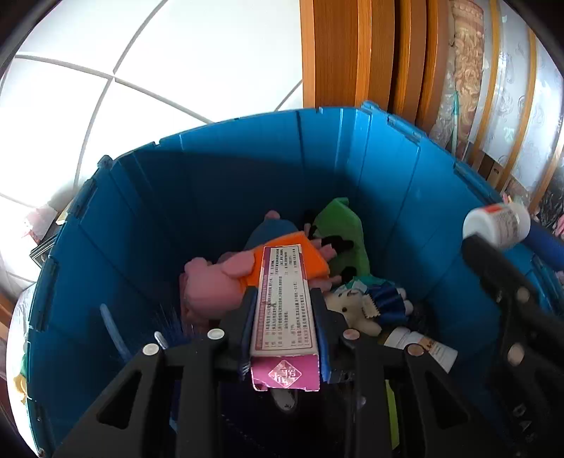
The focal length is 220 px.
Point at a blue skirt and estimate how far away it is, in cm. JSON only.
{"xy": [392, 304], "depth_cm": 19.7}
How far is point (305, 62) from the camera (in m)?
0.36
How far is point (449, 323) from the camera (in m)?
0.18
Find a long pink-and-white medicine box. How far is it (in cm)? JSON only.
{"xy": [283, 310], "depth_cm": 9.9}
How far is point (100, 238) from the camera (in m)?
0.17
